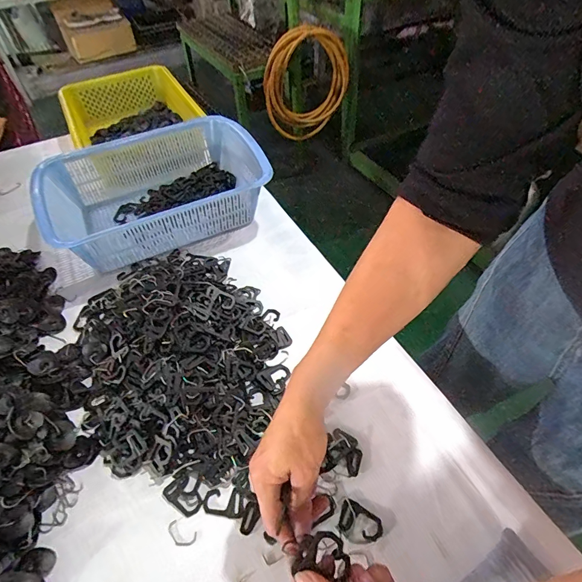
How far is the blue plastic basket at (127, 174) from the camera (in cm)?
67.5
